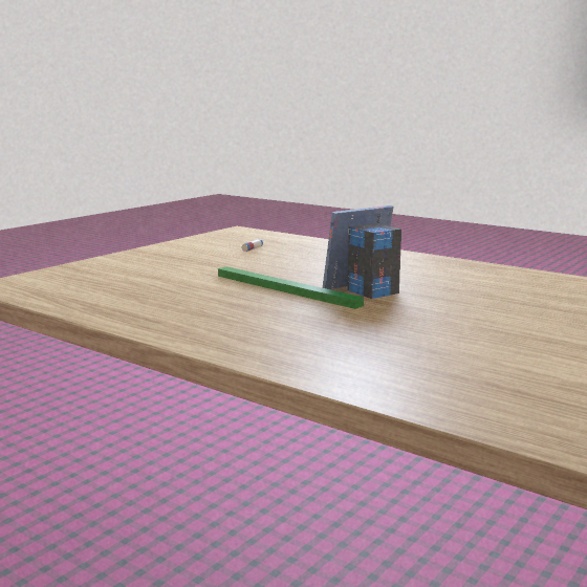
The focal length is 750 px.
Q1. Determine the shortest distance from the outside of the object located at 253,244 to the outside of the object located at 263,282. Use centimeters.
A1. 16.3

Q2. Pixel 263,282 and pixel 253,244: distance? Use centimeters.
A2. 25.8

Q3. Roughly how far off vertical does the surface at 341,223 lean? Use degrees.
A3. 11

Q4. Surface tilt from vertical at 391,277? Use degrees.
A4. 0

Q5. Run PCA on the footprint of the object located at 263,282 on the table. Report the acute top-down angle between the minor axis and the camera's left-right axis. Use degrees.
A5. 48

